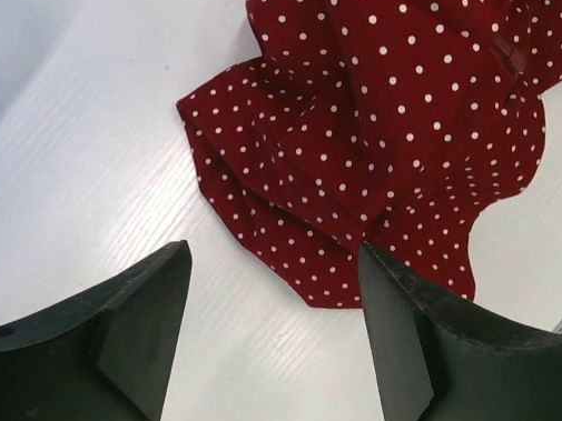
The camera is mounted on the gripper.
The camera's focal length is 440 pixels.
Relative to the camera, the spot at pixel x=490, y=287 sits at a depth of 29.7 cm.
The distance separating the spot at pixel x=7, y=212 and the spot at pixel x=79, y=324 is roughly 23.3 cm.
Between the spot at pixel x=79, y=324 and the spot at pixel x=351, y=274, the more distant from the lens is the spot at pixel x=351, y=274.
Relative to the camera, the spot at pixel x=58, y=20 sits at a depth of 26.0 cm.
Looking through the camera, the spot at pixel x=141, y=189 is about 27.4 cm away.
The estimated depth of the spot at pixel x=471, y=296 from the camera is 26.4 cm.
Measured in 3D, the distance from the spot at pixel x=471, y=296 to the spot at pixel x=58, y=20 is 30.1 cm.
